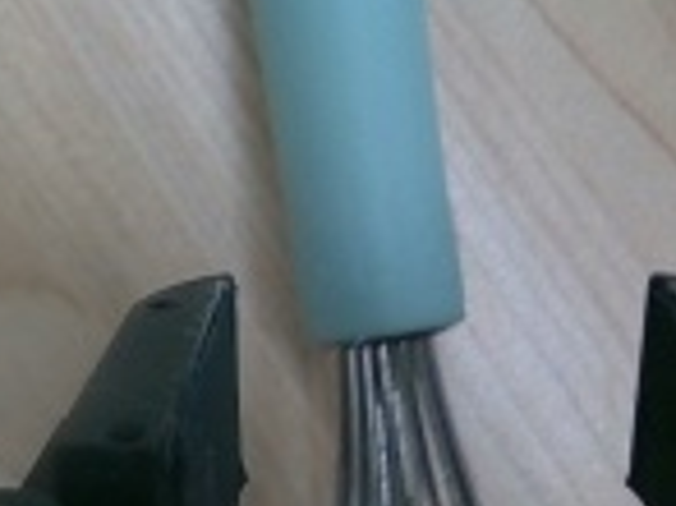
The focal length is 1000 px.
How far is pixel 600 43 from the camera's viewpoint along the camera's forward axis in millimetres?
156

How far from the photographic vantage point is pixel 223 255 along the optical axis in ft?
0.487

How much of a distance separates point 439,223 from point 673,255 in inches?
2.05

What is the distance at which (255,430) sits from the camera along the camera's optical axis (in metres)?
0.150

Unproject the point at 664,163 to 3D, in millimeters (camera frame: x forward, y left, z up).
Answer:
(158, -52, 14)

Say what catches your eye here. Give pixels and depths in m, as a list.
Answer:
- whisk [342, 52]: 0.126 m

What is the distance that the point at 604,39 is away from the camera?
0.156 m

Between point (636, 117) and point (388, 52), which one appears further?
point (636, 117)

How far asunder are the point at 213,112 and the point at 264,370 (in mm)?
38

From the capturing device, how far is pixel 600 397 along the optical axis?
6.23 inches

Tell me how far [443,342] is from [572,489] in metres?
0.033

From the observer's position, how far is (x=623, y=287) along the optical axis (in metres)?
0.158

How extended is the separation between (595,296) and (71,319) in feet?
0.263

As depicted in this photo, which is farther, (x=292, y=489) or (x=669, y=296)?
(x=292, y=489)

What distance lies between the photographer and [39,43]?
5.64 inches

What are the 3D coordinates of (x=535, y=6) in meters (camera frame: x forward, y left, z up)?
(0.154, -0.030, 0.037)

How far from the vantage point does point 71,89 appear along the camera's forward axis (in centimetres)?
14.4
